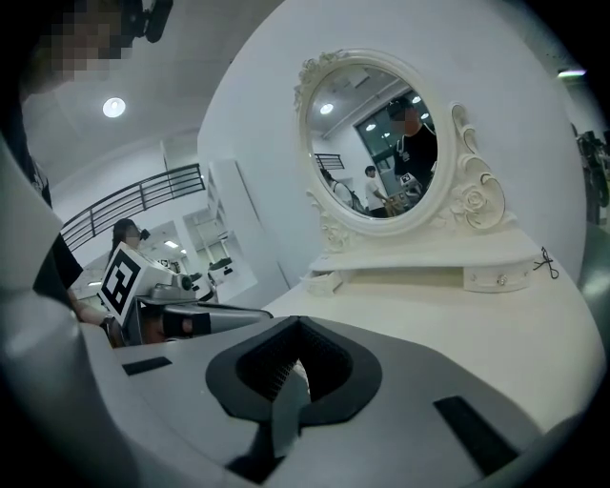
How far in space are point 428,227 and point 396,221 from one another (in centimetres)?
9.6

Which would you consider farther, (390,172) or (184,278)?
(390,172)

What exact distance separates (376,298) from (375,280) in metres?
0.104

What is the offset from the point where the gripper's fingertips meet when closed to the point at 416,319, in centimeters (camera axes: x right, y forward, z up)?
(26.0, 14.8, -11.5)

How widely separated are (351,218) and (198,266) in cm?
329.5

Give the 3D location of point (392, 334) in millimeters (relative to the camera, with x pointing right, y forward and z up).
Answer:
(193, 256, -194)

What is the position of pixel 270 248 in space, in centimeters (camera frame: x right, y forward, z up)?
(-30.1, 126.8, -2.7)

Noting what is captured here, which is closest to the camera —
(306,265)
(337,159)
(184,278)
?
(184,278)

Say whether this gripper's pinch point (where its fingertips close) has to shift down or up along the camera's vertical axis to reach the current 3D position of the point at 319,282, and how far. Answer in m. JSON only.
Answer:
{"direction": "down", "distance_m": 0.083}

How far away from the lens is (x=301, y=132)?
520 millimetres

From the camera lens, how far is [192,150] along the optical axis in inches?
117.24

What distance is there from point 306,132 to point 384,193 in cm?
41.2

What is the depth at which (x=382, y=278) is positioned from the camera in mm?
467

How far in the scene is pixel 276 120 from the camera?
628mm

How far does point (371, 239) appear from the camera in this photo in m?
0.503

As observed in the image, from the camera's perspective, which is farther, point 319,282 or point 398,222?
point 319,282

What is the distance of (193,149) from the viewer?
9.806 feet

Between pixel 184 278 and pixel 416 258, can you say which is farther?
pixel 416 258

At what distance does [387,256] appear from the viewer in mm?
415

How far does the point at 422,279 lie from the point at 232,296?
1.244m

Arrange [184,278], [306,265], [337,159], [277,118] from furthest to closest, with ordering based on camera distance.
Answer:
[306,265]
[277,118]
[337,159]
[184,278]

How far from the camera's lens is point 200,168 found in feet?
9.075

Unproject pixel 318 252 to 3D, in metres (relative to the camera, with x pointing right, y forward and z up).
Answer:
(0.085, 0.804, -0.039)

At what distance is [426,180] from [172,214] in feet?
12.900

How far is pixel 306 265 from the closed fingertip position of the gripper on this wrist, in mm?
853

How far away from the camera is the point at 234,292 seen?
118.8 centimetres

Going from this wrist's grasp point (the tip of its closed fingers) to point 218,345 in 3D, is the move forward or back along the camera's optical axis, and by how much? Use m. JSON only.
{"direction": "back", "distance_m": 0.049}
